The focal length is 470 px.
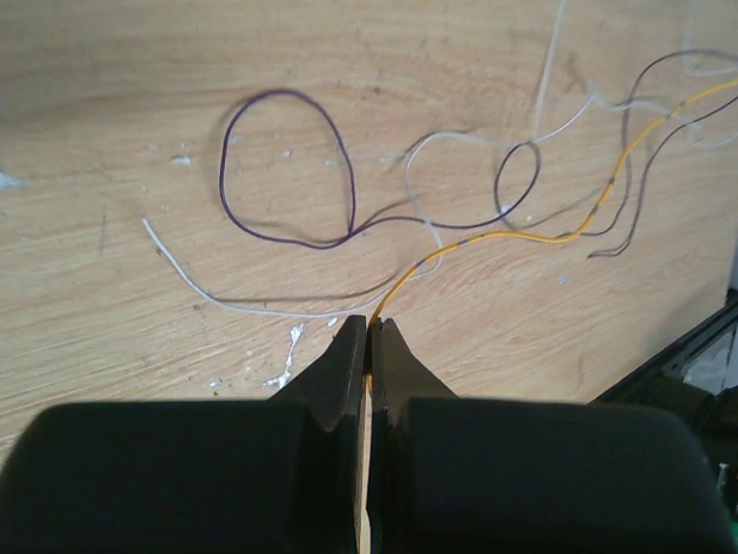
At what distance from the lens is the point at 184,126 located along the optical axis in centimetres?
20.9

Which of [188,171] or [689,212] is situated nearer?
[188,171]

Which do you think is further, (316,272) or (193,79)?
(316,272)

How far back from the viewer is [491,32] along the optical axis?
0.303m

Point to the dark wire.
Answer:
[229, 168]

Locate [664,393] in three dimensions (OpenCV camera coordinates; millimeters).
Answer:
(370, 145, 582)

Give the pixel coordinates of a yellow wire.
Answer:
(512, 233)

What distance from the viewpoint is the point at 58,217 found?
18.9 centimetres

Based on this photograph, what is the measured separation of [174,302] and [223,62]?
4.49 inches

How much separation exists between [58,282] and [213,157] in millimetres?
86

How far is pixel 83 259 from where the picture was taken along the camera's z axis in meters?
0.198

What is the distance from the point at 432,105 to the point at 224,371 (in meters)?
0.199

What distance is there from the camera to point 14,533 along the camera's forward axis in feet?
0.096

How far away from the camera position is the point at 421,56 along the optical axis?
0.276 metres

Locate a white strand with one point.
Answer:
[214, 300]

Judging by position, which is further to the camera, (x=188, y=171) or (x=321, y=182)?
(x=321, y=182)

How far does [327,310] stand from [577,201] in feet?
0.850

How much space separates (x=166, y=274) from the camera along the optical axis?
220 mm

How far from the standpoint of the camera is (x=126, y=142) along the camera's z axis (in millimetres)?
197

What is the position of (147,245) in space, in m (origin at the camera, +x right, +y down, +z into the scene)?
(-0.101, -0.014, 0.212)
